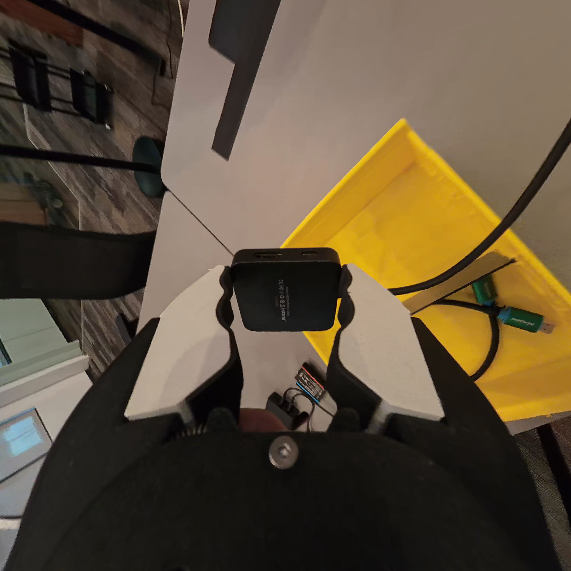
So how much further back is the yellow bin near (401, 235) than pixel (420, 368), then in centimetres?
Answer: 23.1 cm
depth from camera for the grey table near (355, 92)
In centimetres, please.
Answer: 29.2 cm
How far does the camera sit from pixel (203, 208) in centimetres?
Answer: 50.2 cm
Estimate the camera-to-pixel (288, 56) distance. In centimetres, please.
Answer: 32.4 cm
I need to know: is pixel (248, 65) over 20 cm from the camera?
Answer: Yes
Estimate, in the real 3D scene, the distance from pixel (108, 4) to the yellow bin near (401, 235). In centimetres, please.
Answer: 241.8 cm
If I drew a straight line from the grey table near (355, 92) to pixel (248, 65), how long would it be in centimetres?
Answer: 18.4 cm
